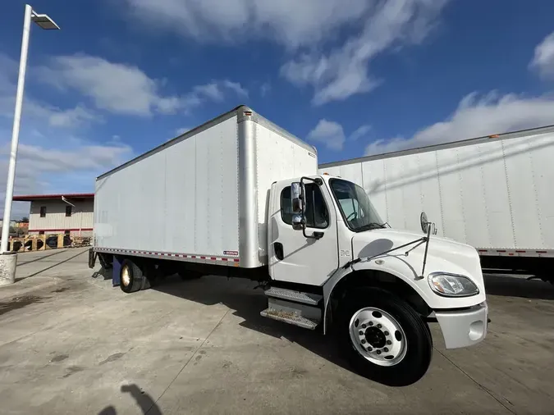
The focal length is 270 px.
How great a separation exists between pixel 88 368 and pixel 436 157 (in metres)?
8.13

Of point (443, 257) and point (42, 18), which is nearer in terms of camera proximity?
point (443, 257)

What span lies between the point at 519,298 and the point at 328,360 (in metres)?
5.98

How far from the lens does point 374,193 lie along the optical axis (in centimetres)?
768

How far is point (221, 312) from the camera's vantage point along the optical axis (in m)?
6.08

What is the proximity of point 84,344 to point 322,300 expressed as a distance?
3947 mm

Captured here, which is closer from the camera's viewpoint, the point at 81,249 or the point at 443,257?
the point at 443,257

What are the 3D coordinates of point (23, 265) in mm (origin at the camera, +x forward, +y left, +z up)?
(14398, 13363, -3049)

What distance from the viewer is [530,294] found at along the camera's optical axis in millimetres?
7074

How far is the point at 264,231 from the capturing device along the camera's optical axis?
15.3 ft

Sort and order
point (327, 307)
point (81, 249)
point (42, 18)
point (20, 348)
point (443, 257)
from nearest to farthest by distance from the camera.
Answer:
point (443, 257) < point (327, 307) < point (20, 348) < point (42, 18) < point (81, 249)

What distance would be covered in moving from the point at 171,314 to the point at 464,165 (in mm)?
7628

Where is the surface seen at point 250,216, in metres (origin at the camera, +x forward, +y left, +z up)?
(4.49, 0.43, -0.14)

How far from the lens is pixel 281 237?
14.4ft

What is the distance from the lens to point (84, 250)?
22.3 m

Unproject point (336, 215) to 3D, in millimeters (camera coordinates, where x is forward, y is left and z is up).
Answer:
(3848, -844, -110)

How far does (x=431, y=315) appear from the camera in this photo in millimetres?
3410

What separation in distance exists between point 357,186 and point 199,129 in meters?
3.32

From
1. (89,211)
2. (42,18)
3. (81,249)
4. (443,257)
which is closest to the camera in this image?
(443,257)

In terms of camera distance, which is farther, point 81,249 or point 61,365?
point 81,249

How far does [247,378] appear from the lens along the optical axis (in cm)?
339

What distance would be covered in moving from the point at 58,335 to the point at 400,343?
18.6 ft

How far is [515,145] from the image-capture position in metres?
6.14
